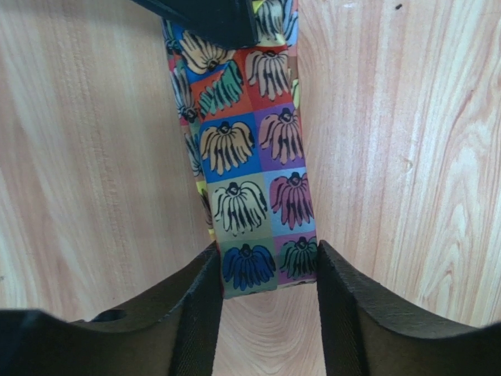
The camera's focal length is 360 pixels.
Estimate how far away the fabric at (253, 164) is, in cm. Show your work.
Real size: about 8.3 cm
Edge pixels: (235, 49), (273, 289)
Apparent size = sqrt((273 - 235)^2 + (289 - 49)^2) = 243 px
Distance = focal length * real size / apparent size = 360 * 8.3 / 243 = 12.3 cm
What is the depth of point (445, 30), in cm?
13.0
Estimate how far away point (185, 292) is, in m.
0.090
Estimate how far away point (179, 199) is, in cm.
15.1
